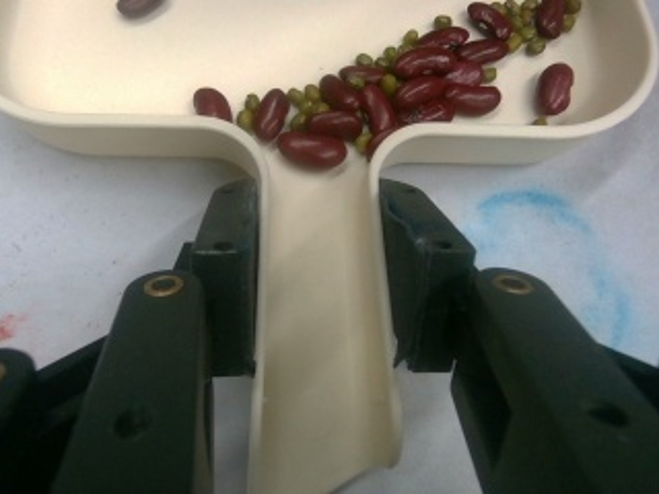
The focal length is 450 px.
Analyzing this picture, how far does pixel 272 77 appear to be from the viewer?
119 millimetres

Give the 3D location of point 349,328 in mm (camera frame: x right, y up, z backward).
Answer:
(4, -18, -97)

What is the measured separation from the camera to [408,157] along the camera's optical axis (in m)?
0.109

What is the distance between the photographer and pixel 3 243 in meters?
0.102

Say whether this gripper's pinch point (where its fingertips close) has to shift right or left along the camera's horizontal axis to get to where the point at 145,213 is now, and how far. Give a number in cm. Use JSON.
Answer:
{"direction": "left", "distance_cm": 4.2}

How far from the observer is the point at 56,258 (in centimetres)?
10.3

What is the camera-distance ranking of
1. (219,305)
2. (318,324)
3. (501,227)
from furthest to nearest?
(501,227), (318,324), (219,305)

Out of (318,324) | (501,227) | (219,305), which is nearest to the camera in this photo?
(219,305)

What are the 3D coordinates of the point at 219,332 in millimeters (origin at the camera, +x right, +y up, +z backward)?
(-18, -14, -72)

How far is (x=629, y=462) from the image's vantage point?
0.045 meters

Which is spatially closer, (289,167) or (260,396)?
(260,396)

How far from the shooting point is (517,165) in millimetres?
128

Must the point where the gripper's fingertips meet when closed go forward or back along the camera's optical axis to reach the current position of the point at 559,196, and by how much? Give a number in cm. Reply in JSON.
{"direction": "forward", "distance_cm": 1.9}

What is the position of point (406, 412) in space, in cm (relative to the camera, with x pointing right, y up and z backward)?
(1.7, -3.8, -10.3)

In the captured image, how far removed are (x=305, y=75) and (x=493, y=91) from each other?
0.158ft

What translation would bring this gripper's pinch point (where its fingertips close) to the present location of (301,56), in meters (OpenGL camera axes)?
(-0.003, 0.048, -0.016)

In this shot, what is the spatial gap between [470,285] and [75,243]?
0.298 ft

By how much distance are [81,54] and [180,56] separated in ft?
0.084

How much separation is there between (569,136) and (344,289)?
58 millimetres

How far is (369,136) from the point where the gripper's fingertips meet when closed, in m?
0.027

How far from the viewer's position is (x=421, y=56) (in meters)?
0.117

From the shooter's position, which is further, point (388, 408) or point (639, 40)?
point (639, 40)

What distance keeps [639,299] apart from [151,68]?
5.51 inches

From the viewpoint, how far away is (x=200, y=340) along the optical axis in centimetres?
5.8

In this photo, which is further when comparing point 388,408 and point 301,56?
point 301,56

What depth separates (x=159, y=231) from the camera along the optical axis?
109 millimetres

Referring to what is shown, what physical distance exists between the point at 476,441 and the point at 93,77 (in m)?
0.118
